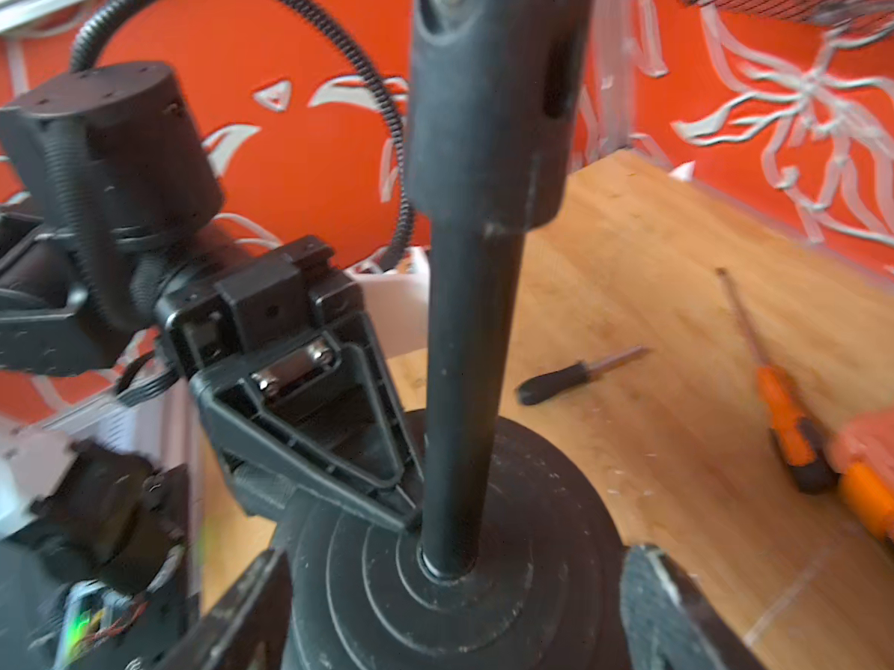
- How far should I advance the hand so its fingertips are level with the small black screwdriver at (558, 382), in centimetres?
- 35.7 cm
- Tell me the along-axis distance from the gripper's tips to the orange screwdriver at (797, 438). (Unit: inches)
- 9.5 in
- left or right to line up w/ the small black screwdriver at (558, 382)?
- right
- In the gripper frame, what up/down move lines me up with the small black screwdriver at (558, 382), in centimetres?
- 22.0 cm down
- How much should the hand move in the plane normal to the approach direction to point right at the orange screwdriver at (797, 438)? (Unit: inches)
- 10.3 in to the right / 7.3 in down
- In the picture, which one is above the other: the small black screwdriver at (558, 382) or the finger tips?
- the small black screwdriver at (558, 382)
